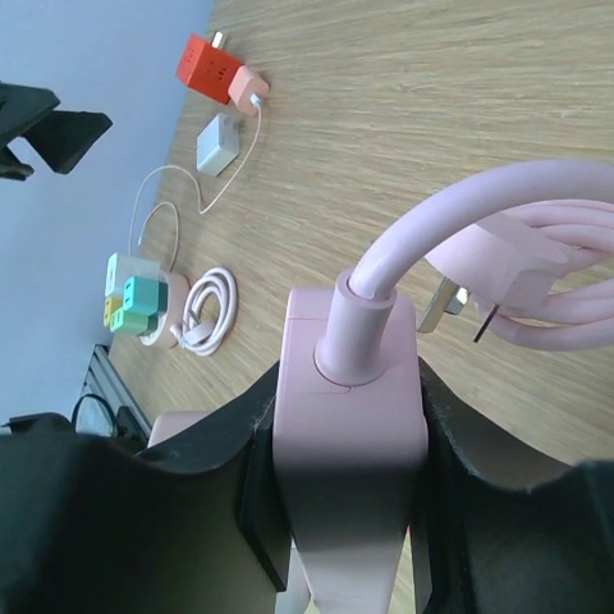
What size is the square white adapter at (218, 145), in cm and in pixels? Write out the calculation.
Real size ~ 7.2 cm
Edge pixels: (218, 114), (218, 174)
Apparent size = 174 - 114 = 60 px
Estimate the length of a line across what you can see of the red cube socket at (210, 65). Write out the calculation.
Real size ~ 5.8 cm
Edge pixels: (198, 92), (218, 49)
Apparent size = sqrt((218 - 198)**2 + (92 - 49)**2) = 47 px
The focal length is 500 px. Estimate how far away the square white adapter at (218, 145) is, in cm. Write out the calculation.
Distance = focal length * real size / apparent size = 500 * 7.2 / 60 = 60.0 cm
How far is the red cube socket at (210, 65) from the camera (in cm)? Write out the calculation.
Distance = focal length * real size / apparent size = 500 * 5.8 / 47 = 61.7 cm
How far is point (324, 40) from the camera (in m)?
0.518
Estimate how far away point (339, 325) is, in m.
0.092
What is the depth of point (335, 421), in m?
0.094
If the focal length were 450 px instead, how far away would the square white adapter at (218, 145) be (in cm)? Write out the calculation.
Distance = focal length * real size / apparent size = 450 * 7.2 / 60 = 54.0 cm
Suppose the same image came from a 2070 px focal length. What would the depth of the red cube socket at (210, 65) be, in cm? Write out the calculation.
Distance = focal length * real size / apparent size = 2070 * 5.8 / 47 = 255.4 cm
